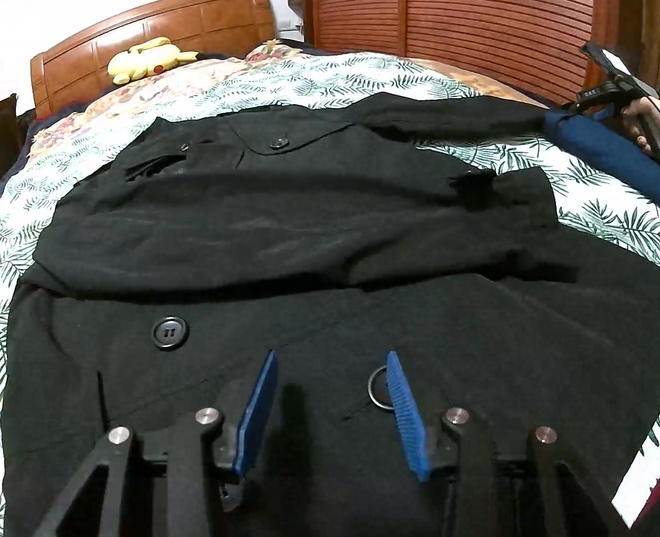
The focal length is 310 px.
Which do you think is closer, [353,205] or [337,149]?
[353,205]

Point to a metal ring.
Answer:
(380, 388)

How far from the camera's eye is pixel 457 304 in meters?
0.166

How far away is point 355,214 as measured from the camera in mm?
243

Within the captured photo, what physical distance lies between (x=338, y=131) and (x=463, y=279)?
0.880 ft

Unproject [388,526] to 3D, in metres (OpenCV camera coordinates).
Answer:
(0.022, 0.099, 0.086)

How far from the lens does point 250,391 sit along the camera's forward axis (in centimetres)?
8.8

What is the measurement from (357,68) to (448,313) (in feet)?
2.245

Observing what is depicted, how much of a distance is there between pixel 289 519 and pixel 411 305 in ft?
0.415

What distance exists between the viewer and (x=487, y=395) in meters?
0.123

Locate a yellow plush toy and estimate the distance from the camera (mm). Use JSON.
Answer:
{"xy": [147, 58], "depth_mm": 1041}

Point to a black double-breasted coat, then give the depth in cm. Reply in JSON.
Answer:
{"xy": [287, 226], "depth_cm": 23.9}

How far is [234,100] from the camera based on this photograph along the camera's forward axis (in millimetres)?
572

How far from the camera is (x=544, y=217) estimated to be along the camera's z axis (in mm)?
188

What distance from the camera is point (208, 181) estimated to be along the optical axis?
0.285 m

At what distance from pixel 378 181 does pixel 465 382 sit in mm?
187

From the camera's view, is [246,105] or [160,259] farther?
[246,105]

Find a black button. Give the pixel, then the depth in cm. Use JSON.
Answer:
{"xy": [168, 332], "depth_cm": 16.4}

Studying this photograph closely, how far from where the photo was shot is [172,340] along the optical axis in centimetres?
15.9

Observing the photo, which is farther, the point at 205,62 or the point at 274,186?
the point at 205,62

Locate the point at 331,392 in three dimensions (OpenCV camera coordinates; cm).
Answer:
(0.0, 5.6, 13.2)
